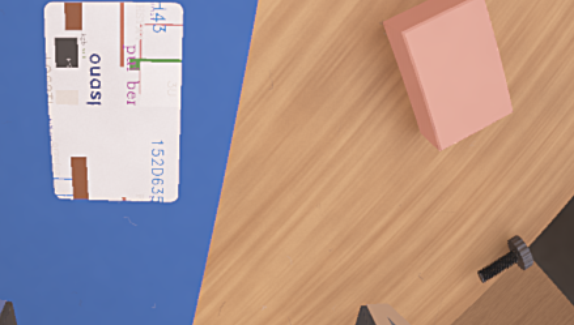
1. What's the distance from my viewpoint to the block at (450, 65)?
0.207 metres.
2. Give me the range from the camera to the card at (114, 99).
0.207 metres.
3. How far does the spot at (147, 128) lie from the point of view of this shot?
0.215 metres.
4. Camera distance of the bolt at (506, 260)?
0.274 metres.
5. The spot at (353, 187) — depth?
0.247 metres.
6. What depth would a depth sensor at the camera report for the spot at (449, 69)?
0.208 metres.
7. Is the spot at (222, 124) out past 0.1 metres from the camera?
Yep.
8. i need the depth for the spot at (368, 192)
0.250 metres.
